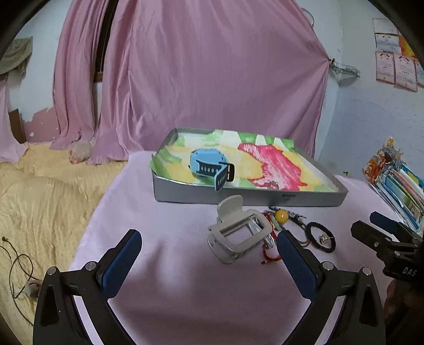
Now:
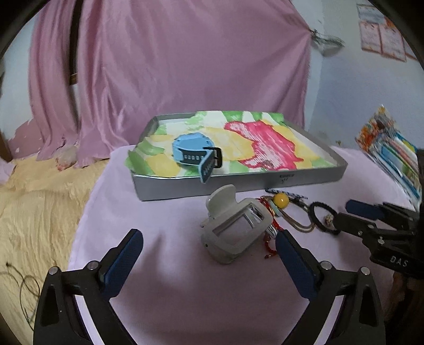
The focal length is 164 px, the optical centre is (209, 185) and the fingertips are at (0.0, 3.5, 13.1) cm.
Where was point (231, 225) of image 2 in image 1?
[235, 231]
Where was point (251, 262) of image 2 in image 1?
[250, 265]
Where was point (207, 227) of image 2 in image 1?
[214, 229]
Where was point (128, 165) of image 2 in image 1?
[151, 167]
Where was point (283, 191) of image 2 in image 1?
[284, 209]
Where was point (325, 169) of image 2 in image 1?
[326, 193]
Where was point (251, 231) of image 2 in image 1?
[252, 237]
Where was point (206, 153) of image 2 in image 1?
[220, 167]
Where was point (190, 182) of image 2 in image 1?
[204, 190]
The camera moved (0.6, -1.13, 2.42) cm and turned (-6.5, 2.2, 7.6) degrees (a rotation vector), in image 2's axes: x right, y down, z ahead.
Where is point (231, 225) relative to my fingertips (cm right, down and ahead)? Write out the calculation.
Match in image 1: (235, 231)
Lens distortion: too large to triangulate
Depth by eye ≈ 14.4 cm
Right of the camera = (x - centre x) * depth / focal length = (231 - 209) * 14.4 / 164 = 1.9 cm
Down from the camera = (y - centre y) * depth / focal length = (225 - 185) * 14.4 / 164 = 3.5 cm
Offset = (right, down, depth) - fingertips = (1.9, 3.5, 14.4) - (0.0, 3.5, 13.1) = (1.9, 0.0, 1.3) cm
Would closing now pinch that exact spot? maybe
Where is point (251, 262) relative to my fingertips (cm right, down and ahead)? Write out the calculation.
Match in image 1: (250, 265)
Lens distortion: large, but it has little effect on this depth
Without the rotation = (250, 265) rotated by (6.5, -2.2, -7.6) degrees = (250, 237)
Disparity in y = 237 - 262 = -25 px
Pixels from centre = 237 - 185 = 52 px
Depth = (focal length * move down - pixels from centre * move ahead) / disparity = (164 * (-1.13) - 52 * 2.42) / (-25) = (-185.32 - 125.84) / (-25) = -311.16 / (-25) = 12.4 cm
Right of the camera ≈ 3.6 cm
Down from the camera ≈ 6.5 cm
Offset = (right, down, depth) - fingertips = (3.6, 6.5, 12.4) - (0.0, 3.5, 13.1) = (3.6, 3.0, -0.7) cm
Would closing now pinch that exact spot? no
